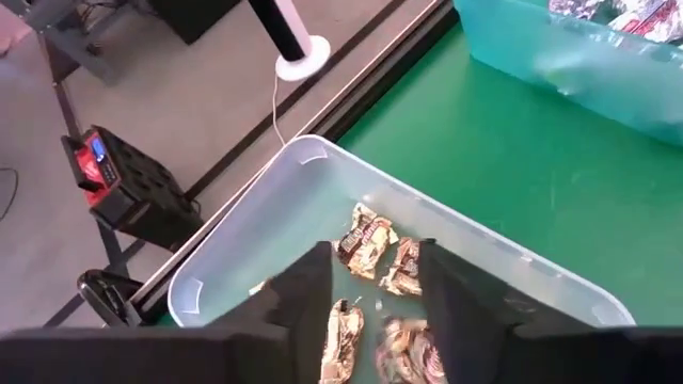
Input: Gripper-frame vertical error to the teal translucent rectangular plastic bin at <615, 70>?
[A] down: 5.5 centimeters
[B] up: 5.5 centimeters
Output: B
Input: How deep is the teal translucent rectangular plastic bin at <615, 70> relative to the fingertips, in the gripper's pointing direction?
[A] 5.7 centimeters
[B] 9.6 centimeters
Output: B
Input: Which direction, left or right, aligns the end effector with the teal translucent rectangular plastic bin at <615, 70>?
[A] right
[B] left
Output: A
